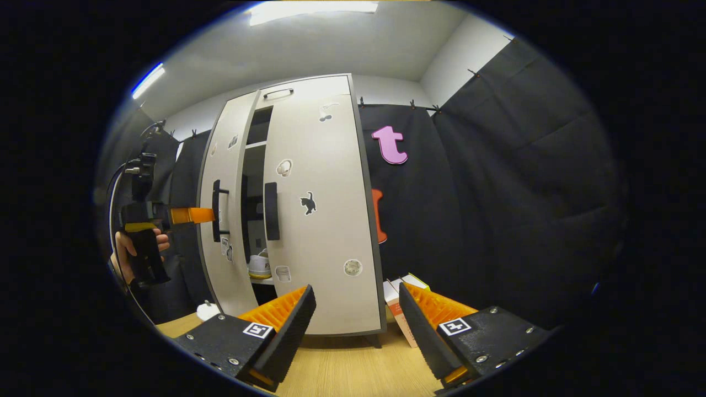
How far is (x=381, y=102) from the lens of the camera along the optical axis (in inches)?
65.93

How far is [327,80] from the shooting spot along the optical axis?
50.1cm

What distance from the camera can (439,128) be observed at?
1000 mm

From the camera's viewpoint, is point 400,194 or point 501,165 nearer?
point 501,165

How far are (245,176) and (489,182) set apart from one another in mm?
1158

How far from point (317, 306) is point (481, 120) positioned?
3.710 ft

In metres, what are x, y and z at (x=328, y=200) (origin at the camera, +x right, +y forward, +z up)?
(-0.060, 0.412, 0.007)

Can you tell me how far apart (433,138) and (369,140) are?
41.4 cm

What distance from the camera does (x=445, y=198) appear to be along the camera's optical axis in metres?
0.861

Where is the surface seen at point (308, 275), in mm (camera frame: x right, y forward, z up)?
(-110, 382, -198)

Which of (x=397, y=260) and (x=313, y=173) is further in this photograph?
(x=397, y=260)

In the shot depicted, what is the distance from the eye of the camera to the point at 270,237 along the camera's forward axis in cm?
35.5

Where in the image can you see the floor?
(353, 369)

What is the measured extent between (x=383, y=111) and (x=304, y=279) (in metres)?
1.148

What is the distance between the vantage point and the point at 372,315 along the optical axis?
37.7 cm

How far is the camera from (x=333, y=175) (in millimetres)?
422

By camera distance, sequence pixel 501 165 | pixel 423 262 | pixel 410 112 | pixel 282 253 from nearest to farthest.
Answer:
1. pixel 282 253
2. pixel 501 165
3. pixel 423 262
4. pixel 410 112

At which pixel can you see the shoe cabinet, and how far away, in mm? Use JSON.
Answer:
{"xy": [309, 220], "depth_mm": 402}

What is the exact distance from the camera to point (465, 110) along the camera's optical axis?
749mm
